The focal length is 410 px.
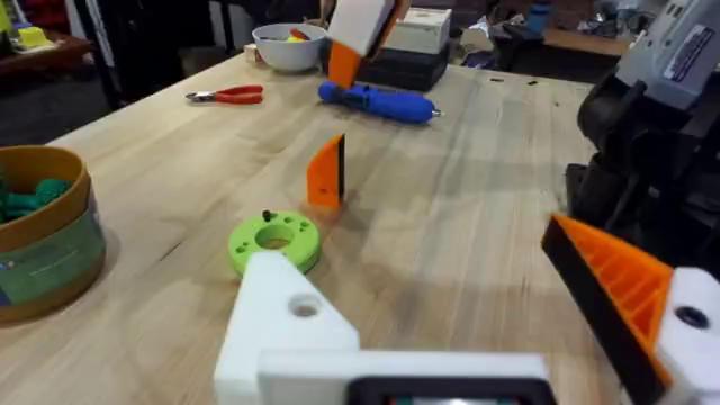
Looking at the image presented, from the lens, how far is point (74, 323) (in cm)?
33.9

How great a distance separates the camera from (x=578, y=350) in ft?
1.092

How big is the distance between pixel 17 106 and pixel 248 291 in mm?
3621

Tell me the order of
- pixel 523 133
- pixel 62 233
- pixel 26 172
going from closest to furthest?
pixel 62 233
pixel 26 172
pixel 523 133

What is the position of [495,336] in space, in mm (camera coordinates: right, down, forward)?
(115, 108, 340)

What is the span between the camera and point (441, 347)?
33.1 cm

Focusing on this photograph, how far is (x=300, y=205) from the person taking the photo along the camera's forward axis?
481 millimetres

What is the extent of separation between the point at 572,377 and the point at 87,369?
0.367 m

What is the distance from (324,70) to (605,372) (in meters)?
0.725

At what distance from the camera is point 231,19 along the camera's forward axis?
98.24 inches

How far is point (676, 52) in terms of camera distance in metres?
0.332

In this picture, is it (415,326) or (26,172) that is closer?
(415,326)

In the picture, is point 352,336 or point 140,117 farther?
point 140,117

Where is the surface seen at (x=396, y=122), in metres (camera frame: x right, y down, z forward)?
(0.066, -0.139, 0.673)

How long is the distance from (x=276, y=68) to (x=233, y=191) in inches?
17.28

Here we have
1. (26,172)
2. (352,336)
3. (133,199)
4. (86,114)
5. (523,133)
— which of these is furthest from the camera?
(86,114)

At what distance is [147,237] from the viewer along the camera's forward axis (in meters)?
0.426

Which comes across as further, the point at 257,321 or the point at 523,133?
the point at 523,133

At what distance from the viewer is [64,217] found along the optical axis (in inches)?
12.54

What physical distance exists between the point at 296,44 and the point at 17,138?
2.535m

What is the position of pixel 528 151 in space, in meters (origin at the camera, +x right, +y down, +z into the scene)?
(0.252, -0.081, 0.603)

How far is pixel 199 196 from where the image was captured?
0.489 metres

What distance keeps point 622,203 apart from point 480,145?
0.775 ft
